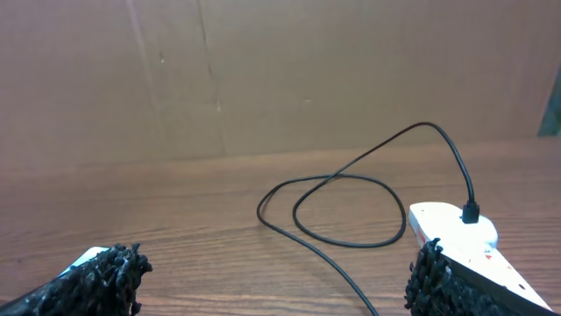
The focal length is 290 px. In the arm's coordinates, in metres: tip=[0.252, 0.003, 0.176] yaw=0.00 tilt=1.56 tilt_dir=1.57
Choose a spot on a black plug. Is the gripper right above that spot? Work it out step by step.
Black plug: at (470, 214)
Spot straight below the gripper: below the picture
Error right in the picture ≈ 0.184 m
Error up in the picture ≈ 0.163 m
Picture right, in the arm's axes = (cos(yaw), sin(yaw)) = (cos(0.00), sin(0.00)) = (1.000, 0.000)
Picture up, in the arm's axes = (-sin(yaw), cos(yaw)) = (0.000, 1.000)
Move = error right × picture right + error up × picture up = 0.184 × (1.000, 0.000) + 0.163 × (0.000, 1.000) = (0.184, 0.163) m
Goal = tip + move = (0.252, 0.003) + (0.184, 0.163) = (0.436, 0.166) m
Length of the move = √(0.184² + 0.163²) = 0.246 m
Lined up (within 0.02 m)? 0.246 ≥ 0.02, so no
